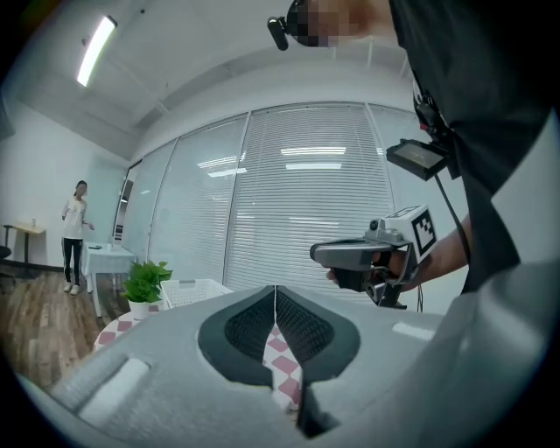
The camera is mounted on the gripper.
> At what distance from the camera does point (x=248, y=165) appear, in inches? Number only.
38.5
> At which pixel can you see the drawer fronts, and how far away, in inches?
not visible
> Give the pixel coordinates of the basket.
(x=197, y=291)
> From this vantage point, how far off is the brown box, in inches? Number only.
can't see any brown box
